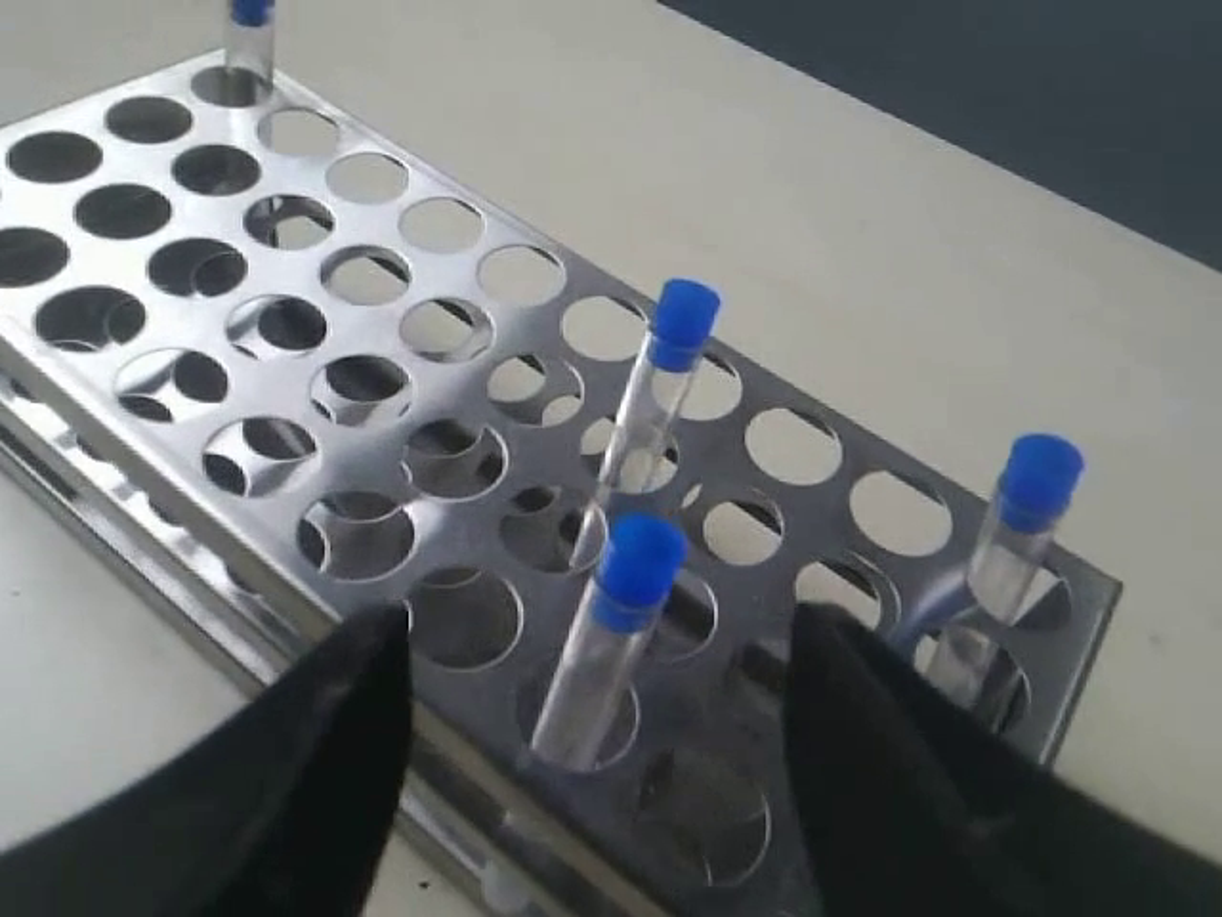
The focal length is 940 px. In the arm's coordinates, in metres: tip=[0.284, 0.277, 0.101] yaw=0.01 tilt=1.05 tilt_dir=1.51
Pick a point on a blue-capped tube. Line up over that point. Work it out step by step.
Blue-capped tube: pixel (646, 549)
Spot straight below the gripper: (569, 773)
Error right in the image: about 0.007 m
Error up in the image: about 0.023 m
Image right, in the arm's axes = (cos(yaw), sin(yaw)) = (cos(0.01), sin(0.01)) = (1.000, 0.010)
Image up, in the arm's axes = (-sin(yaw), cos(yaw)) = (-0.010, 1.000)
Move = error right * image right + error up * image up = 0.007 * (1.000, 0.010) + 0.023 * (-0.010, 1.000) = (0.007, 0.023) m
New position = tip + move = (0.284, 0.277) + (0.007, 0.023) = (0.291, 0.300) m
Length of the move = sqrt(0.007^2 + 0.023^2) = 0.024 m
Lined up before the move (within 0.02 m)? 0.024 >= 0.02, so no
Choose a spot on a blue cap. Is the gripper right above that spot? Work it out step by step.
Blue cap: pixel (684, 316)
Spot straight below the gripper: (569, 773)
Error right in the image: about 0.017 m
Error up in the image: about 0.078 m
Image right, in the arm's axes = (cos(yaw), sin(yaw)) = (cos(0.01), sin(0.01)) = (1.000, 0.010)
Image up, in the arm's axes = (-sin(yaw), cos(yaw)) = (-0.010, 1.000)
Move = error right * image right + error up * image up = 0.017 * (1.000, 0.010) + 0.078 * (-0.010, 1.000) = (0.016, 0.078) m
New position = tip + move = (0.284, 0.277) + (0.016, 0.078) = (0.300, 0.355) m
Length of the move = sqrt(0.016^2 + 0.078^2) = 0.080 m
Lined up (within 0.02 m)? 0.080 >= 0.02, so no
